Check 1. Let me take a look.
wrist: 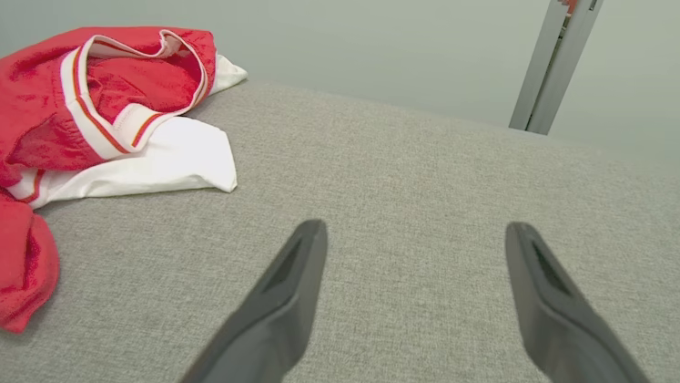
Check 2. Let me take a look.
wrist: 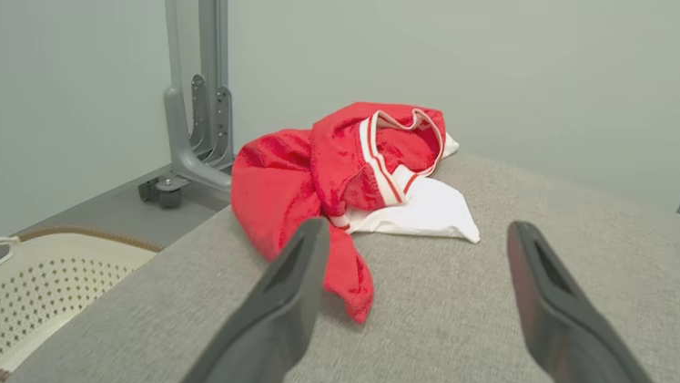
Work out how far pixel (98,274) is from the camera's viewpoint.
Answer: Depth: 0.731 meters.
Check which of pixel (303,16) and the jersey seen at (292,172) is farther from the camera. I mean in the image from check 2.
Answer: Pixel (303,16), by depth.
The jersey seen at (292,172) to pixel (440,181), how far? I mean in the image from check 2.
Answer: Just about 0.149 meters.
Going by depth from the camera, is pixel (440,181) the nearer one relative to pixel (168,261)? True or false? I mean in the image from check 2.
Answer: False.
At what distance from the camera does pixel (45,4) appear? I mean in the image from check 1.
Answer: Its depth is about 0.827 meters.
